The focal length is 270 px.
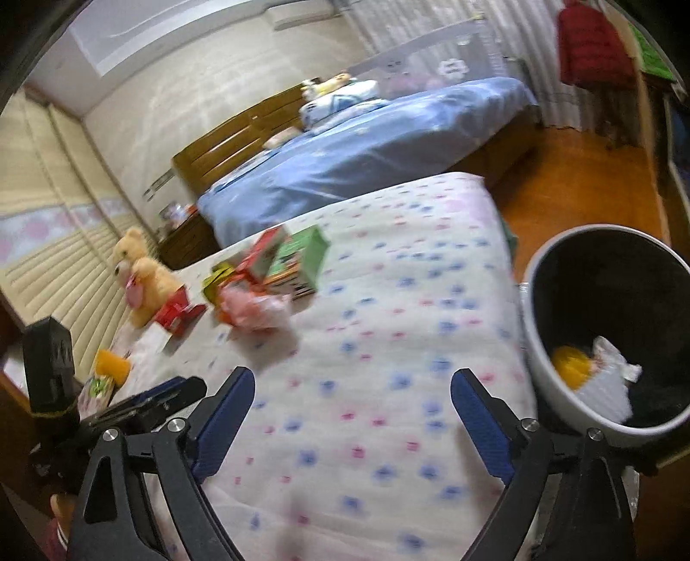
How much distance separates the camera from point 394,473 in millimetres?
108

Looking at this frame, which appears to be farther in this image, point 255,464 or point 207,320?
point 207,320

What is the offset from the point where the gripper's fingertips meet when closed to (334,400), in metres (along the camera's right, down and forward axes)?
(-0.011, 0.027, 0.025)

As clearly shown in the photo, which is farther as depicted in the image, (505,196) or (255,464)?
(505,196)

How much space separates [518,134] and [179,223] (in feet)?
7.508

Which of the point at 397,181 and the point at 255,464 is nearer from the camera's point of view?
the point at 255,464

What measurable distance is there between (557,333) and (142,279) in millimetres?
649

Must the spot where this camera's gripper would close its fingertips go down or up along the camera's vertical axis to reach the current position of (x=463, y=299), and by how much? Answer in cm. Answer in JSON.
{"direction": "up", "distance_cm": 3.5}

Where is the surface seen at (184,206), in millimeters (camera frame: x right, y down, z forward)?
(-1338, -739, 1765)

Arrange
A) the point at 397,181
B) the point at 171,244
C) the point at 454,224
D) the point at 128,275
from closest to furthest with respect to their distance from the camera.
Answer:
the point at 454,224 → the point at 128,275 → the point at 397,181 → the point at 171,244

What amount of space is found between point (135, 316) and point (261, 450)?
50.3 centimetres

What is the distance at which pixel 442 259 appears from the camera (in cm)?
19.4

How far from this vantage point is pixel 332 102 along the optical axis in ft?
4.278

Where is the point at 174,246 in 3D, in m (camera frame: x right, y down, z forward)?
(-1.330, -0.387, 1.674)

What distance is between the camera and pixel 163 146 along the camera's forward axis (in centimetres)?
148.2

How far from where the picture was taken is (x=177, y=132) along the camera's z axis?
4.930ft

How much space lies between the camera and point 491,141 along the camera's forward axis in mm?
848

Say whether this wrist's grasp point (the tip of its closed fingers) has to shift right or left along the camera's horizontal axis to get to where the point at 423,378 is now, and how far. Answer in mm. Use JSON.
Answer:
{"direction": "right", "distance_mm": 40}

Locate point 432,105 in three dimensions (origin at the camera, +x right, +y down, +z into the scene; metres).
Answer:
(0.278, -0.645, 0.687)

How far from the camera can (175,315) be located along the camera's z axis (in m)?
0.307

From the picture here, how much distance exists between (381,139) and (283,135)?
1.711 meters

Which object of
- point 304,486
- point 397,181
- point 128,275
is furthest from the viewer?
point 397,181

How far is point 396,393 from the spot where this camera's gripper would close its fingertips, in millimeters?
32

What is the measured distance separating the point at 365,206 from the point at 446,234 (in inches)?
5.51

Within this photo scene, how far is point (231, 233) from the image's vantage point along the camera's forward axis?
0.560 metres

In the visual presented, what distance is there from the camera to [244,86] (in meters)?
1.647

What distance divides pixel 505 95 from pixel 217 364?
1.416 meters
